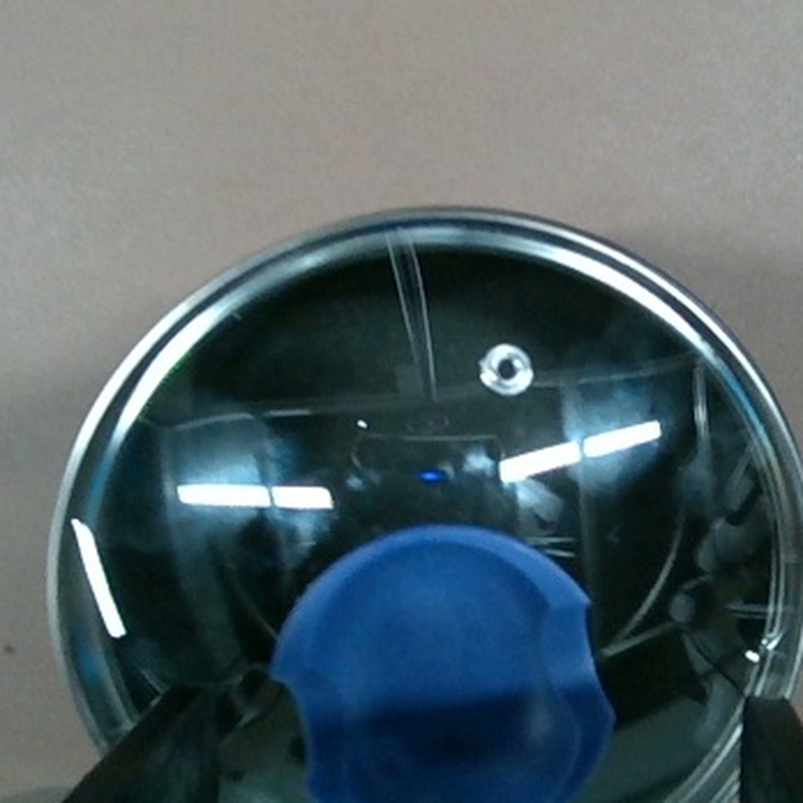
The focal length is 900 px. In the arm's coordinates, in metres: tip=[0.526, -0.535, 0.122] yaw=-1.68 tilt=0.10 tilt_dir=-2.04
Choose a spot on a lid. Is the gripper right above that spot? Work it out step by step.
Lid: at (439, 467)
Going straight down, the gripper lands at: (479, 744)
Offset right in the picture: about -0.007 m
Offset up in the picture: about 0.045 m
Picture right, in the arm's axes = (cos(yaw), sin(yaw)) = (cos(-1.68), sin(-1.68)) = (-0.109, -0.994)
Picture up, in the arm's axes = (-sin(yaw), cos(yaw)) = (0.994, -0.109)
Move = offset right * picture right + offset up * picture up = -0.007 * (-0.109, -0.994) + 0.045 * (0.994, -0.109) = (0.045, 0.002) m
New position = tip + move = (0.526, -0.535) + (0.045, 0.002) = (0.571, -0.533) m
Distance to move = sqrt(0.045^2 + 0.002^2) = 0.045 m
Lined up (within 0.02 m)? 0.045 >= 0.02, so no
